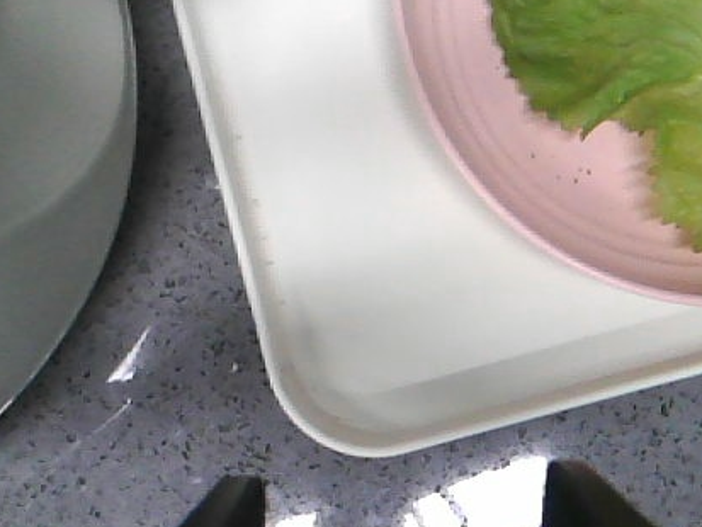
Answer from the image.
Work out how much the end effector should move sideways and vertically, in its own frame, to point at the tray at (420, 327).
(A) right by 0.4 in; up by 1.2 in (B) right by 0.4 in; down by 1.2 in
(B)
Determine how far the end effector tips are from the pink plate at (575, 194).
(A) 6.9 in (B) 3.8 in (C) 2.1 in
(A)
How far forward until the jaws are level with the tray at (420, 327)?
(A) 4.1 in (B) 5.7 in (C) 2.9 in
(B)
